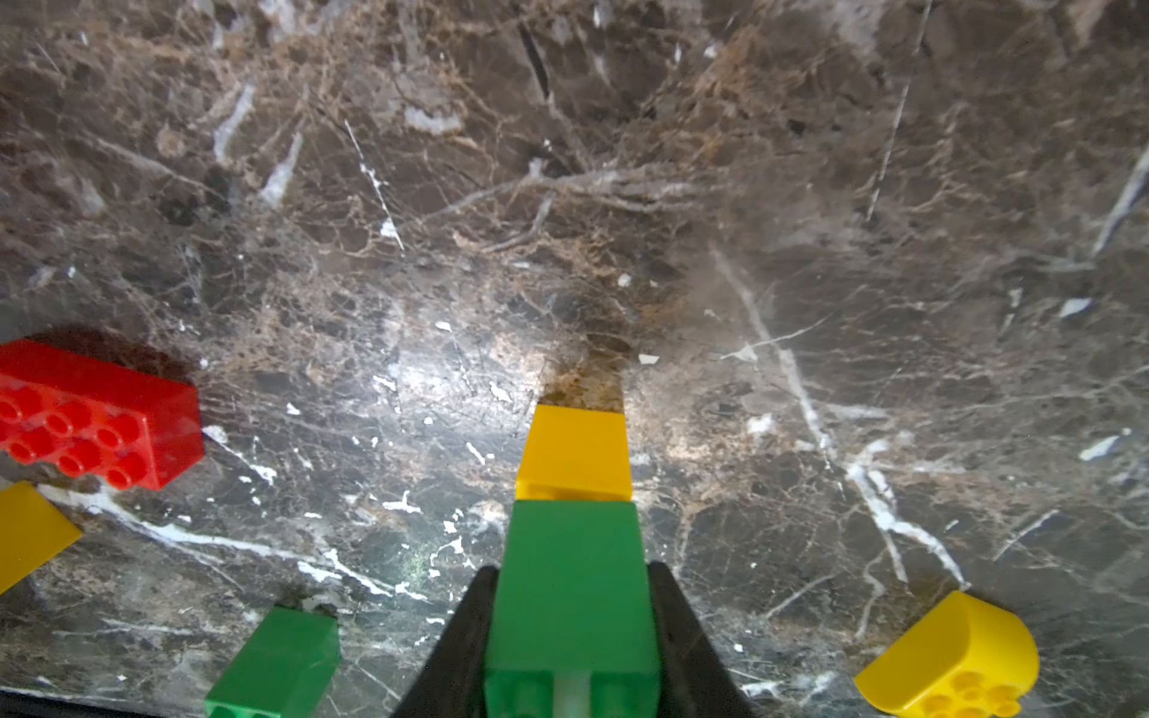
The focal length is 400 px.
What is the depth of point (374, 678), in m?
0.213
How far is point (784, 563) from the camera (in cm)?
16.4
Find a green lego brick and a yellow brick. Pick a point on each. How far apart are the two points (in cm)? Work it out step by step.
Green lego brick: pixel (572, 578), depth ≈ 8.3 cm
Yellow brick: pixel (575, 450), depth ≈ 12.0 cm
Offset in the image plane ≈ 1.7 cm
Depth offset = 12.0 - 8.3 = 3.7 cm
Distance = √(offset in the image plane² + depth offset²) = √(1.7² + 3.7²) = 4.1 cm
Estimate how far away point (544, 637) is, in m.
0.073
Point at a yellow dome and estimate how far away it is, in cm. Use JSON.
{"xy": [952, 653], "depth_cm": 15.7}
